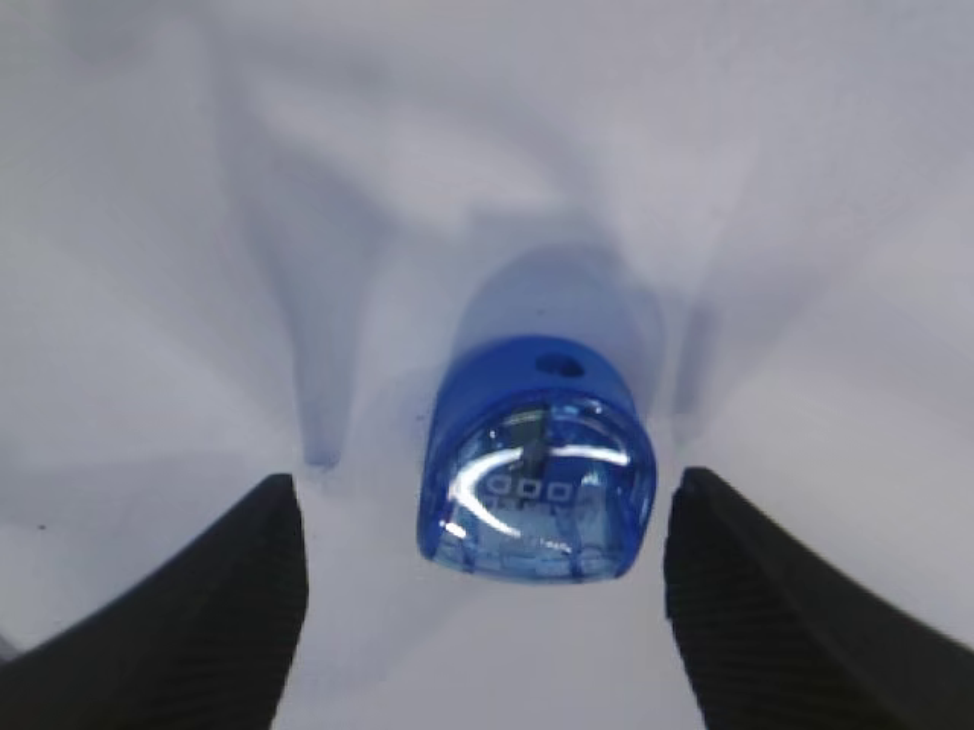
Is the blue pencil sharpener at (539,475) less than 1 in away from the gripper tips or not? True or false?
True.
